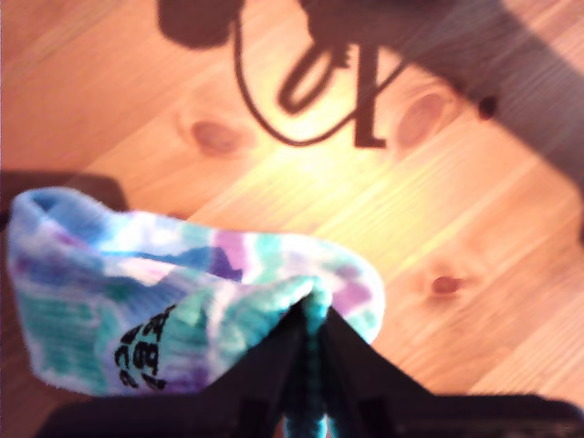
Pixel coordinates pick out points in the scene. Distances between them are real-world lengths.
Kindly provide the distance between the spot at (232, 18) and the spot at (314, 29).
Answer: The Euclidean distance from the spot at (232, 18) to the spot at (314, 29) measures 4.1 centimeters.
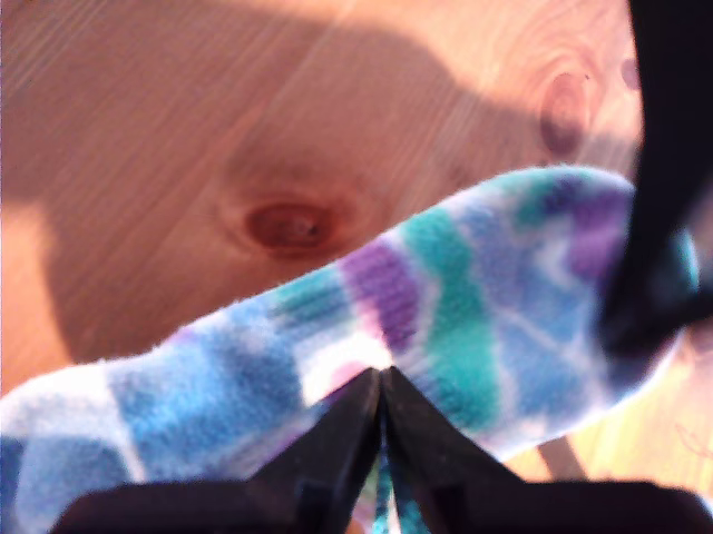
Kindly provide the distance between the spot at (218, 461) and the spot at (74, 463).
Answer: The Euclidean distance from the spot at (218, 461) to the spot at (74, 463) measures 2.9 centimeters.
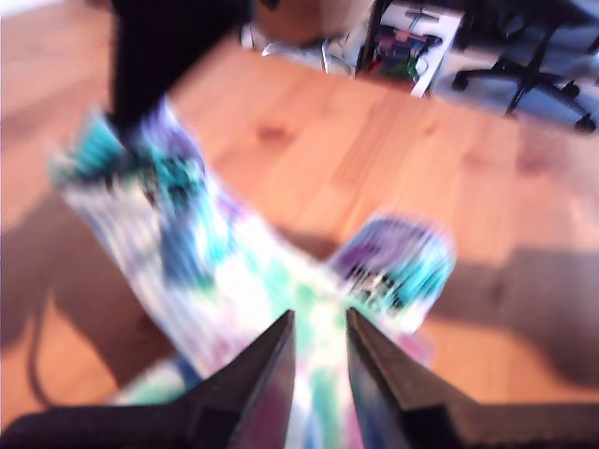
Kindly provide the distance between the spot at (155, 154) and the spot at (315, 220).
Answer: The Euclidean distance from the spot at (155, 154) to the spot at (315, 220) measures 14.4 centimeters.
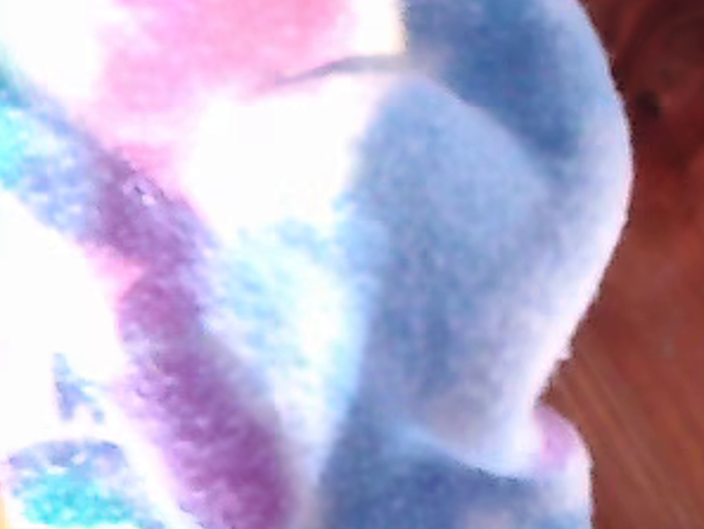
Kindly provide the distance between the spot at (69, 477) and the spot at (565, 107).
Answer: The Euclidean distance from the spot at (69, 477) to the spot at (565, 107) measures 7.4 centimeters.
